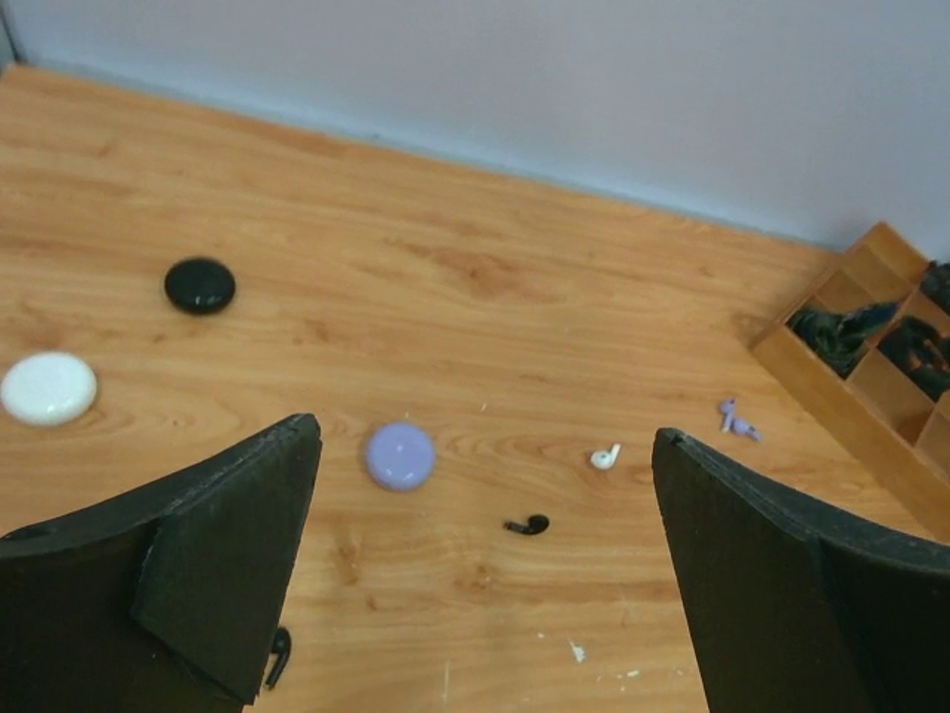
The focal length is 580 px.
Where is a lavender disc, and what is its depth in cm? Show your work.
Position in the image: (398, 456)
Edge pixels: (364, 456), (435, 456)
Span in the image = 435 - 364 = 71 px
True span ~ 5.0 cm
Depth = focal length * true span / span in the image = 580 * 5.0 / 71 = 40.8 cm
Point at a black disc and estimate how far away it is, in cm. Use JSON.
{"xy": [201, 284], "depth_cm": 43.5}
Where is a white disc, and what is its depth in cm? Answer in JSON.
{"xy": [48, 386], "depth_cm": 36.2}
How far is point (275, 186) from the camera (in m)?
0.53
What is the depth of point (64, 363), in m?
0.37
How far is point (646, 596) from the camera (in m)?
0.43
